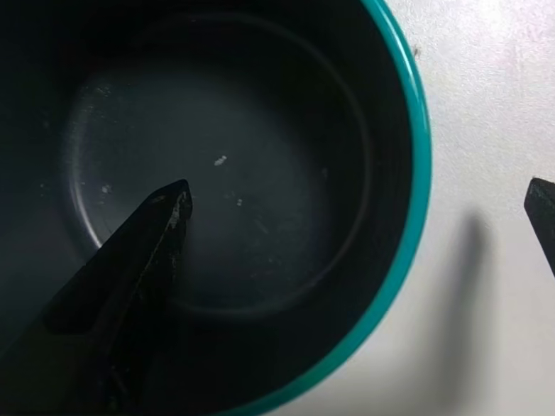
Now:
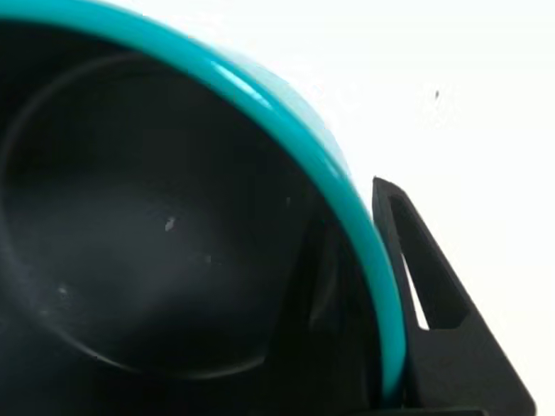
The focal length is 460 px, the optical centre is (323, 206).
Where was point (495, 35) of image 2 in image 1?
[467, 12]
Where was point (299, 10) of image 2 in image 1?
out of view
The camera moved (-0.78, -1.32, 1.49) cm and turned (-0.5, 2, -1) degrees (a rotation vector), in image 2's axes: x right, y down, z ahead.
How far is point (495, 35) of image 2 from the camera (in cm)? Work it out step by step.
In image 1: (467, 12)
Lens distortion: small
Corrected for the turn = (467, 12) rotated by (0.5, -2, 1) degrees = (453, 12)
Shift in x = 453 - 495 = -42 px
Pixels from centre = 453 - 323 = 130 px
Depth = (focal length · move right - pixels from centre · move ahead) / shift = (460 · (-0.78) - 130 · 1.49) / (-42) = (-358.8 - 193.7) / (-42) = -552.5 / (-42) = 13.2 cm
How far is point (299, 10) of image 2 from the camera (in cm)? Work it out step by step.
In image 1: out of view, so can't triangulate
Estimated depth ≈ 13.5 cm
